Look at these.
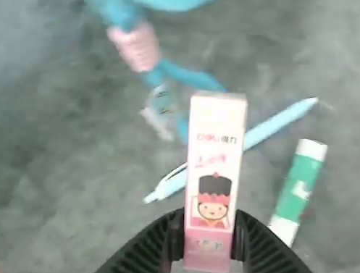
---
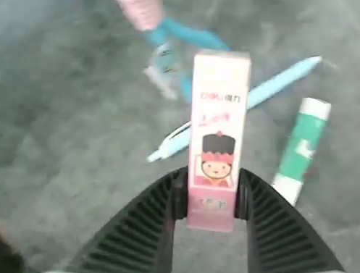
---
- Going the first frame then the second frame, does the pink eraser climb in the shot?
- Yes
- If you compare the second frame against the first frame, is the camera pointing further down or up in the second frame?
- Down
